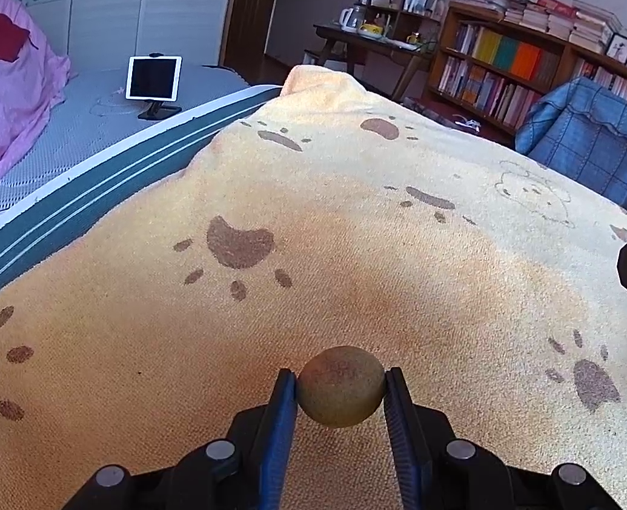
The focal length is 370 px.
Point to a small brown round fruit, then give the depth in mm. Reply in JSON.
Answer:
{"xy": [341, 385], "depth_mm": 108}

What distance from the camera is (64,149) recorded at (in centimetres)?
98.9

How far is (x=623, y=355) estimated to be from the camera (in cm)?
19.4

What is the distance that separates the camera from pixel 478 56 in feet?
5.51

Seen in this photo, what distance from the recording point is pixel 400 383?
4.13 inches

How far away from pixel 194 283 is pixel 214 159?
11.5cm

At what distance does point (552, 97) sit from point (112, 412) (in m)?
1.56

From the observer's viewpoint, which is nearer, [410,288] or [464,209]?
[410,288]

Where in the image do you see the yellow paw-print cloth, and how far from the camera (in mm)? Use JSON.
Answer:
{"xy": [343, 222], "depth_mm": 240}

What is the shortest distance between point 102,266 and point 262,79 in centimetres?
384.9

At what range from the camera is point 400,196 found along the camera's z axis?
0.898 ft

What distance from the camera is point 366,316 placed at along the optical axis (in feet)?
0.62

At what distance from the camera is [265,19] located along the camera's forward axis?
15.198 ft

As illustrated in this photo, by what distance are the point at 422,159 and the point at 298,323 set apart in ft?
0.81

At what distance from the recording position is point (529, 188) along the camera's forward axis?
0.36 m

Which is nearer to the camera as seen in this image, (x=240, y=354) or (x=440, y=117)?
(x=240, y=354)

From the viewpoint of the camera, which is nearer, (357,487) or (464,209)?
(357,487)

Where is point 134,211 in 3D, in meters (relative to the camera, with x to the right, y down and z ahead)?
(-0.107, -0.027, 0.204)

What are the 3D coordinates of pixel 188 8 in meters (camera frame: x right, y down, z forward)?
(-1.199, -2.303, 2.790)
